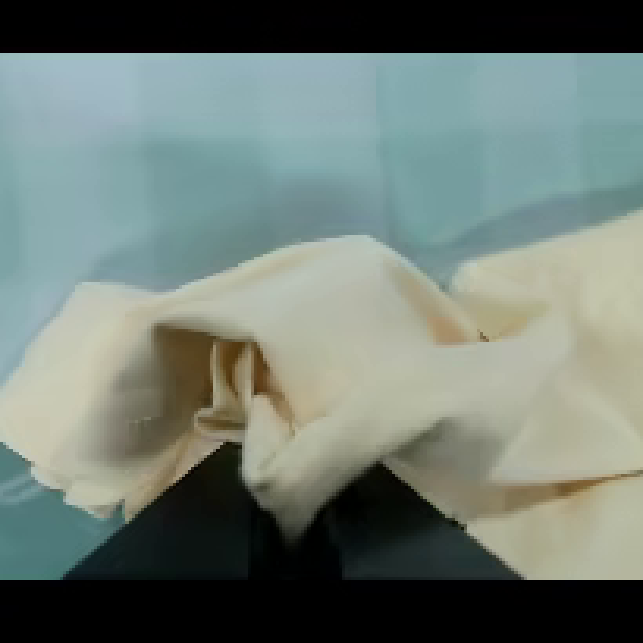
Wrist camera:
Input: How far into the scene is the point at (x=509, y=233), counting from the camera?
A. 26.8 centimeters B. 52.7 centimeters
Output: A.
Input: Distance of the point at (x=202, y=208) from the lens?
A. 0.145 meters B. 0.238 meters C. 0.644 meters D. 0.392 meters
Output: B.
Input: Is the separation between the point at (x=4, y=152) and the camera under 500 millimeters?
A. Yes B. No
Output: A.
